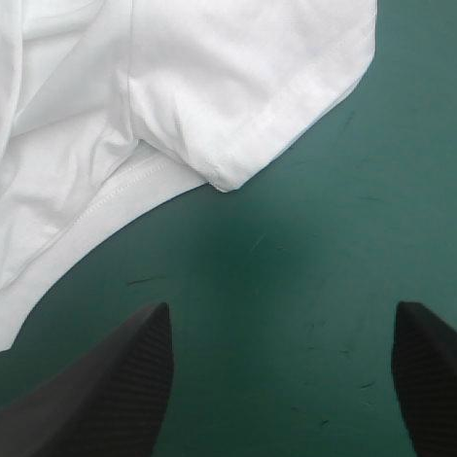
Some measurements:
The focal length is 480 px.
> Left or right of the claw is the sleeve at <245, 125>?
left
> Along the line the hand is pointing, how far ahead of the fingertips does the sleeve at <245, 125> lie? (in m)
0.153 m
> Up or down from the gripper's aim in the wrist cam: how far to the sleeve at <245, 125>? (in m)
0.025 m up
